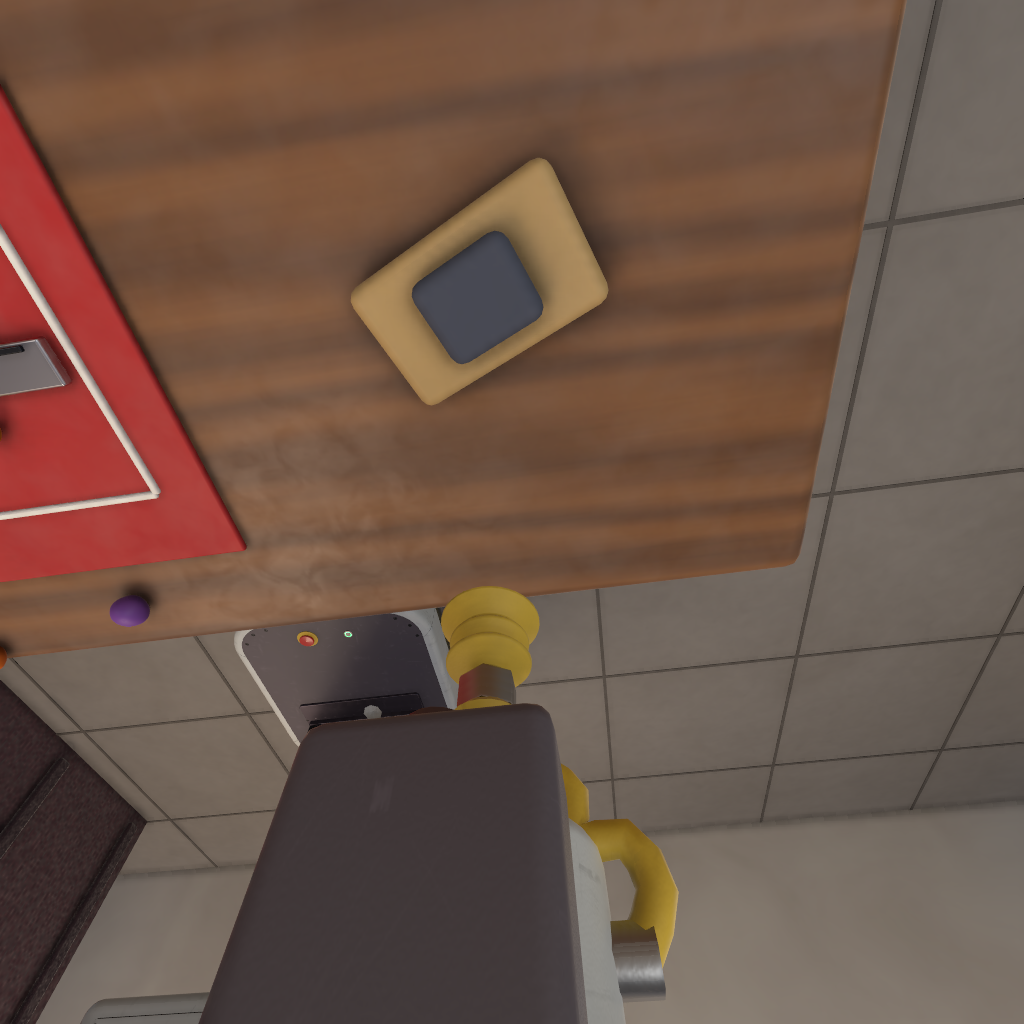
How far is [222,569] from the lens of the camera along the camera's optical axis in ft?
1.390

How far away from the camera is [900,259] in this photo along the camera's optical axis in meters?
1.014

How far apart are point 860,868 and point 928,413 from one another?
1822 mm

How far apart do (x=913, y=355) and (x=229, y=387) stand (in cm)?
132.6

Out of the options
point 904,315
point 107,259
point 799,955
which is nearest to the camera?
point 107,259

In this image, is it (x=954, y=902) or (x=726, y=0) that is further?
(x=954, y=902)

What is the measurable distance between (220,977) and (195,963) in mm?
2933

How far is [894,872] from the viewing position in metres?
1.968

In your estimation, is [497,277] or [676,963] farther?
[676,963]

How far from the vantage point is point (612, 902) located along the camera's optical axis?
2021 mm

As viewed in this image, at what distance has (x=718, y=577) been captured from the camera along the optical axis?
1.450 meters

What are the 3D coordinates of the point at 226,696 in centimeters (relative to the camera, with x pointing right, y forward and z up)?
(-93.7, 171.1, -60.6)

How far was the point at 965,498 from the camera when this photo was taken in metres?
1.315

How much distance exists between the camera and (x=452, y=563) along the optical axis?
1.385ft

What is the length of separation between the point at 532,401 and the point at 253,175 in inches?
7.77

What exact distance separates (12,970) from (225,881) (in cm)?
79.4

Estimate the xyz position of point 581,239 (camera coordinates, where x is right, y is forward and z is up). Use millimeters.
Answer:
(37, 276, 144)

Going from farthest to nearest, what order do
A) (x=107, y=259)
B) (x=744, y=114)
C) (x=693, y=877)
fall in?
1. (x=693, y=877)
2. (x=107, y=259)
3. (x=744, y=114)

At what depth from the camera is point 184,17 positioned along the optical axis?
0.799 feet

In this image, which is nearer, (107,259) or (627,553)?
(107,259)

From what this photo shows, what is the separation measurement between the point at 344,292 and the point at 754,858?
2.553m

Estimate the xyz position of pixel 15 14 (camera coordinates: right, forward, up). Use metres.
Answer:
(-0.231, 0.243, 0.232)

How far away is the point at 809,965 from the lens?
70.35 inches
